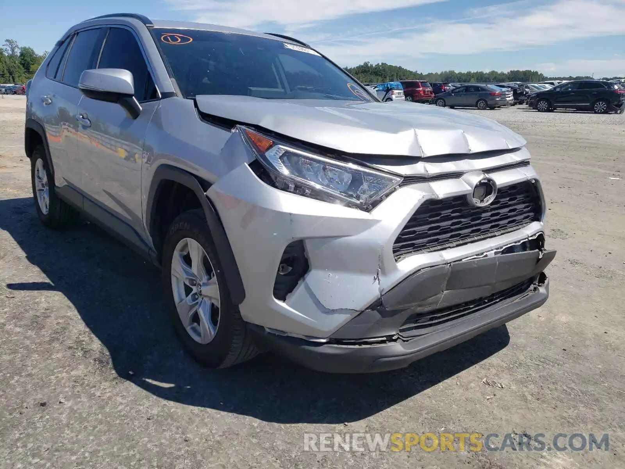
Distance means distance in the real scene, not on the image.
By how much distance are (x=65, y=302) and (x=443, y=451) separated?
2.64m

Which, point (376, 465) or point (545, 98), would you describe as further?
point (545, 98)

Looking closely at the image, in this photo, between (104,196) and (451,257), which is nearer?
(451,257)

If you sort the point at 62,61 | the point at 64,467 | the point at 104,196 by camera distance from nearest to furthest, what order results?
the point at 64,467 → the point at 104,196 → the point at 62,61

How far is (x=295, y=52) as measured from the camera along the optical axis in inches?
156

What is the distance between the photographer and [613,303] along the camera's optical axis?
3729mm

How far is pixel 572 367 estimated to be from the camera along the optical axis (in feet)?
9.46

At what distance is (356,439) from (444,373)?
761 mm

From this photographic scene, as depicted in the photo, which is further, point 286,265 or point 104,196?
point 104,196

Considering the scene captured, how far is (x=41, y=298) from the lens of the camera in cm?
356

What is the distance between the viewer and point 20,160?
371 inches

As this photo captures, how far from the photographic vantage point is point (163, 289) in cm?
321

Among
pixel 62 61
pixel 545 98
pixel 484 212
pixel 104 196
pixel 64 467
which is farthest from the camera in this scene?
pixel 545 98

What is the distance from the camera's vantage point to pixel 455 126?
250 centimetres

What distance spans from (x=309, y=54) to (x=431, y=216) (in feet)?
7.71

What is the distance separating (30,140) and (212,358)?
3800mm

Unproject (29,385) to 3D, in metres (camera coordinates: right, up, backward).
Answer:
(-1.42, -0.75, -2.58)

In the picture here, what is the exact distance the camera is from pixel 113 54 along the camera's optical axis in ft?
12.1

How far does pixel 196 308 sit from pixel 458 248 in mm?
1376

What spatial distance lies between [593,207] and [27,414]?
646cm

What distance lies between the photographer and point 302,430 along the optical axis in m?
2.32

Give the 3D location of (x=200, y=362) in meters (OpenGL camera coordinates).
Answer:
(-0.59, -0.67, -2.71)

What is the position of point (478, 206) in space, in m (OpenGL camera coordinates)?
(0.77, 0.13, -2.39)
